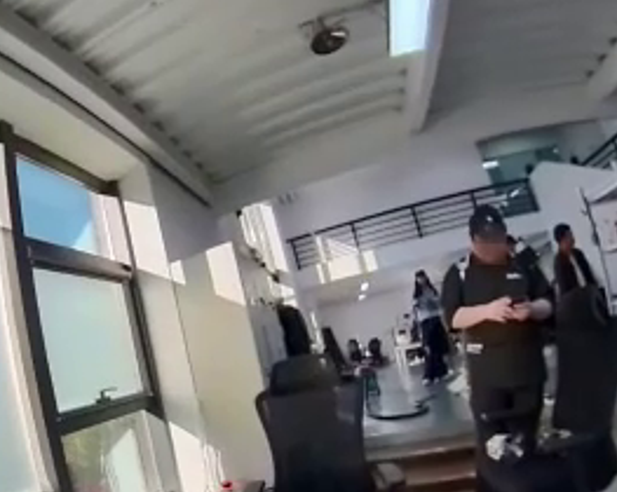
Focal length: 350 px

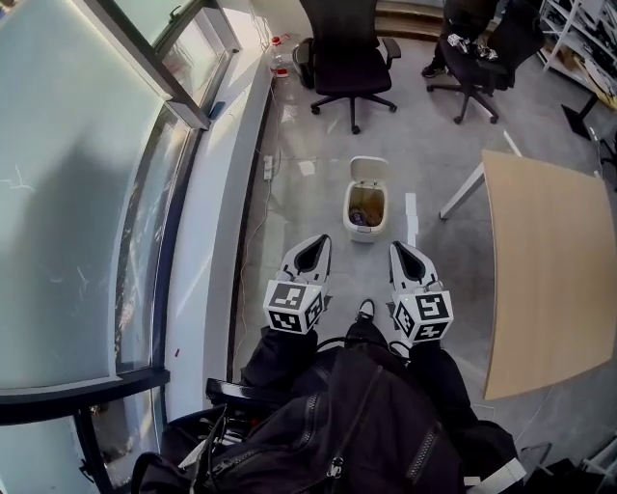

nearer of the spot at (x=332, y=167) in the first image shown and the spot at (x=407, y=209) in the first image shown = The spot at (x=332, y=167) in the first image shown.
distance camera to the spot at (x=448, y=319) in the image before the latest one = 6 ft.
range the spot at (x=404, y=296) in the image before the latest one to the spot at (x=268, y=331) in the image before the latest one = 19 ft.
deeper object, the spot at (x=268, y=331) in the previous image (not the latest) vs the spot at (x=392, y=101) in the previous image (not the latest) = The spot at (x=392, y=101) in the previous image (not the latest).
